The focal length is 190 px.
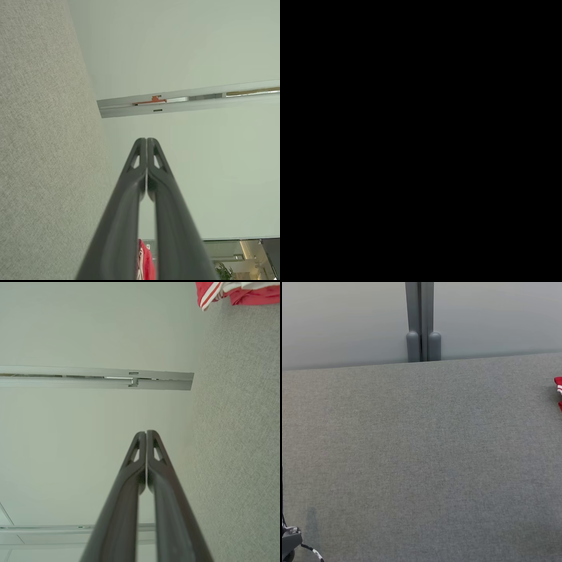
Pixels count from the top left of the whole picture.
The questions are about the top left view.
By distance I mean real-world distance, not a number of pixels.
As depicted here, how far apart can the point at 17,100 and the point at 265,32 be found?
725mm

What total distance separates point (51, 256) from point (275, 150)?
91.8 cm

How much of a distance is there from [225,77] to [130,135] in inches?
16.97

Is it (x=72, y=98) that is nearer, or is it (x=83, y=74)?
(x=72, y=98)

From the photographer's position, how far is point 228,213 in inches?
40.93

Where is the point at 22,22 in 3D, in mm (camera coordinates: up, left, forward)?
(130, 131, 202)

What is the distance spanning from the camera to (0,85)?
0.17 metres

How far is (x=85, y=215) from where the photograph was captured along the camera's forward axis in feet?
1.01

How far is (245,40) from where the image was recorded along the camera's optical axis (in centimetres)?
60.1

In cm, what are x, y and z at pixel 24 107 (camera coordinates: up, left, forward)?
(3.4, 12.2, 19.8)

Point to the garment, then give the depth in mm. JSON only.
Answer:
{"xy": [146, 265], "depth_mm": 560}

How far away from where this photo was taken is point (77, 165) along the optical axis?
29.9cm

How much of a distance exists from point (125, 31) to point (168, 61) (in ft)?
0.58

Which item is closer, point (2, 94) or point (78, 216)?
point (2, 94)

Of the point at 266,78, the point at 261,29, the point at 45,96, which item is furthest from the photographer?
the point at 266,78

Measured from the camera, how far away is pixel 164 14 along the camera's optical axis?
0.58m

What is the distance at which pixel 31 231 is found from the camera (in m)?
0.20

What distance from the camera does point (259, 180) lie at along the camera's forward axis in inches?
35.72
